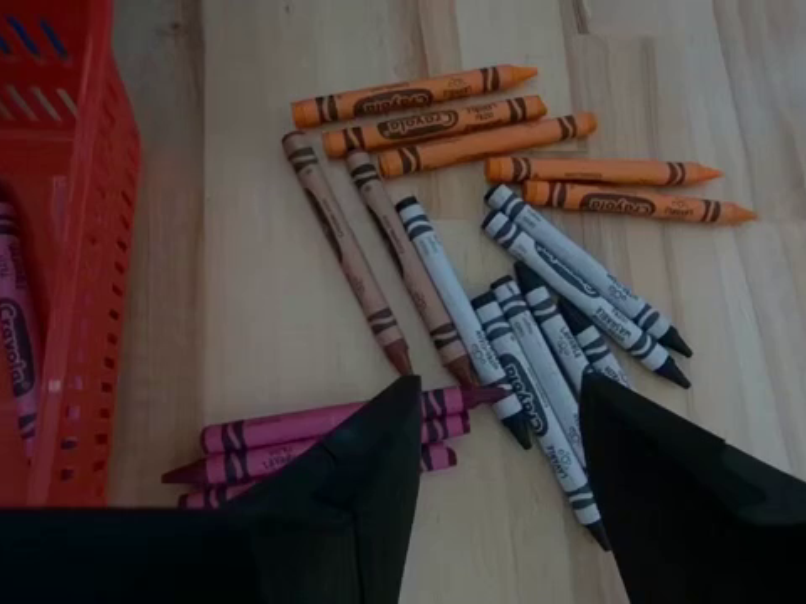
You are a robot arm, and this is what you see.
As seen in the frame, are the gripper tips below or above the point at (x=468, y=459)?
The gripper tips appear above the point at (x=468, y=459) in the frame.

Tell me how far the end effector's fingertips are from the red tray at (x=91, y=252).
The gap from the gripper tips to the red tray at (x=91, y=252) is around 102 mm.

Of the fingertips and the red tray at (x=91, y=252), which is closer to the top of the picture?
The red tray at (x=91, y=252) is nearer the top of the picture than the fingertips.

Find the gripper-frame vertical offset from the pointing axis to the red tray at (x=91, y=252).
The TCP, moving up or down in the gripper's own frame to center on the red tray at (x=91, y=252), needs to go 22 mm up.

